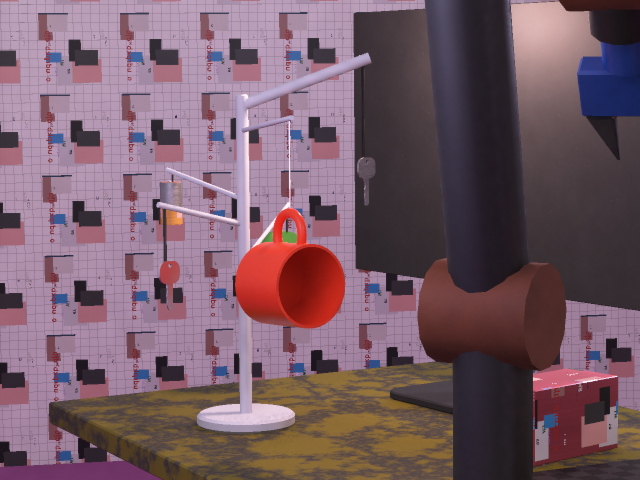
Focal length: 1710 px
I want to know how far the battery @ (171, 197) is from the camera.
2.00 m
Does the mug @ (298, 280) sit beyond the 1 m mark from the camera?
Yes
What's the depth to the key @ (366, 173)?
1.94 m
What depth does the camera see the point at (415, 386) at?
2.14 m
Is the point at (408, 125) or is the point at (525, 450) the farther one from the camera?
The point at (408, 125)
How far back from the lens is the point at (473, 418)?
1.44 m
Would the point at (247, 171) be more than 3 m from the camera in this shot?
No
